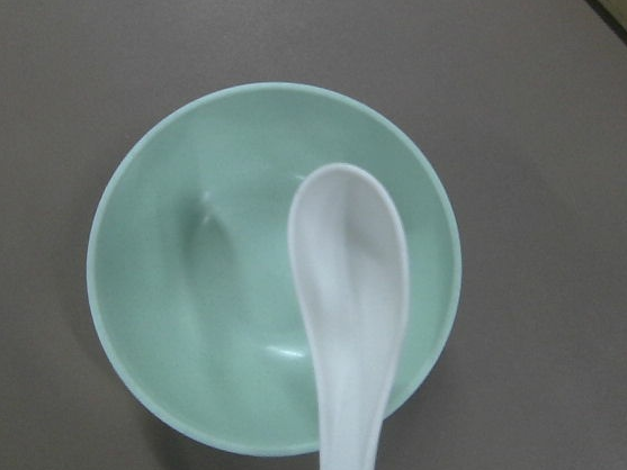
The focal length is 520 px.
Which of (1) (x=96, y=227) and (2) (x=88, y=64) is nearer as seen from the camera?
(1) (x=96, y=227)

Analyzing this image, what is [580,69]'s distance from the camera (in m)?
0.269

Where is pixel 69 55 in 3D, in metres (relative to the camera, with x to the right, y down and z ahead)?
(-0.122, -0.089, 0.258)

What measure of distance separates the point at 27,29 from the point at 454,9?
0.217 m

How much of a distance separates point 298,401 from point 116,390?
0.086 m

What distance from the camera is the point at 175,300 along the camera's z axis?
8.83 inches

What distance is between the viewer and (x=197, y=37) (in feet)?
0.862

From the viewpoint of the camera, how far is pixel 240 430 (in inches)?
7.40

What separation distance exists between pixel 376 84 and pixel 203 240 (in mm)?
116

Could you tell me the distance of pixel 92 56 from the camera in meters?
0.259

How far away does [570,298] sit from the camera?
0.819 ft

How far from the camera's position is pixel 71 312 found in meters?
0.239

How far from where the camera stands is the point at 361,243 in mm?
184

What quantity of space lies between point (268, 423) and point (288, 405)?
0.051ft

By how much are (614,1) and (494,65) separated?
2.67 inches

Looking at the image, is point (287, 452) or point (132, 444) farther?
point (132, 444)

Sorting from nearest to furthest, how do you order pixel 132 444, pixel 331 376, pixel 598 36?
1. pixel 331 376
2. pixel 132 444
3. pixel 598 36

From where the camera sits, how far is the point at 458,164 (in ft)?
0.847

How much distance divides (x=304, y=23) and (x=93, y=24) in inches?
4.17

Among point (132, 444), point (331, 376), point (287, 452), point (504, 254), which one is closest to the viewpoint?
point (331, 376)

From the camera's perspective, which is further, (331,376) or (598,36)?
(598,36)

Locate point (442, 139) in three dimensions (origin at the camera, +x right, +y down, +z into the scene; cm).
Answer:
(6.4, -4.7, 26.0)

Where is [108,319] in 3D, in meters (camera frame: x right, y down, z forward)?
(-0.073, 0.030, 0.186)
